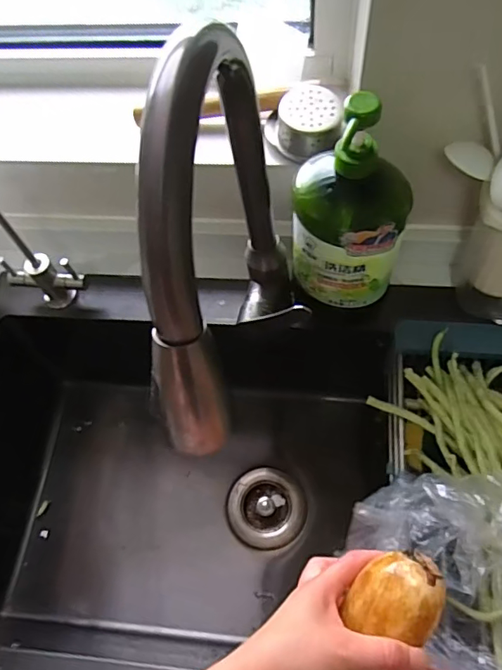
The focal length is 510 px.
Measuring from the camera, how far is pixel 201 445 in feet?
1.09

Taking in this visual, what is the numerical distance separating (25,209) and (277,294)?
40.8 cm

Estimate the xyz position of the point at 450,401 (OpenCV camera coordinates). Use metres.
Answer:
(0.211, 0.070, 0.537)

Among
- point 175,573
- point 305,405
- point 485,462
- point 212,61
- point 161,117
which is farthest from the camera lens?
point 175,573

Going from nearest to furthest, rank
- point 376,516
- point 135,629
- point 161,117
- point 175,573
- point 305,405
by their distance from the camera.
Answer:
point 161,117, point 376,516, point 135,629, point 305,405, point 175,573

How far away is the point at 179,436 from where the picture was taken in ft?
1.08

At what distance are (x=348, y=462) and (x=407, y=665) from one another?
0.68 metres

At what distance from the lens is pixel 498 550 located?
1.449 feet

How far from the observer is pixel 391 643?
1.080 ft

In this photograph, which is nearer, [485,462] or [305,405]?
[485,462]

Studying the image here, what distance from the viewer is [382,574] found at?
35.9 centimetres

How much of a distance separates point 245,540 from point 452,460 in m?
0.31

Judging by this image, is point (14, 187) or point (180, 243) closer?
point (180, 243)

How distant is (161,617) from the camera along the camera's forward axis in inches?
42.71

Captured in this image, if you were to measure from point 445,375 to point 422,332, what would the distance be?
0.07m

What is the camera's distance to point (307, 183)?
0.47 meters

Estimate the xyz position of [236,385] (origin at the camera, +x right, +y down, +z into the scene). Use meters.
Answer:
(-0.026, 0.090, 0.913)

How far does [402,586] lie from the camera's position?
13.73 inches

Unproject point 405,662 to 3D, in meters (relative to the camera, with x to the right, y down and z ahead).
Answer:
(0.100, 0.211, 0.327)

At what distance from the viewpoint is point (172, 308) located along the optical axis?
269mm

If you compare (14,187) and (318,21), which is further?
(14,187)

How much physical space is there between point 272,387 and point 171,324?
69.1 cm

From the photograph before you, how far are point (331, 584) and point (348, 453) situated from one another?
0.64m
